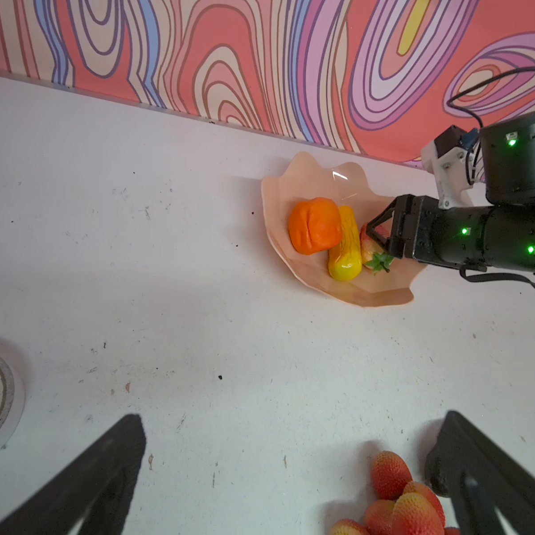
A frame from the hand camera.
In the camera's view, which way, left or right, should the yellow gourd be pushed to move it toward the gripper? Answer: Left.
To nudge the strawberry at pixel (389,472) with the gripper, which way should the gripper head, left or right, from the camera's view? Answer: Right.
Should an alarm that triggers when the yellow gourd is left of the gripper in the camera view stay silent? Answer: Yes.
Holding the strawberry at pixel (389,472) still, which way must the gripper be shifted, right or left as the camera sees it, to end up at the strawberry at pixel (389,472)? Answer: Right.
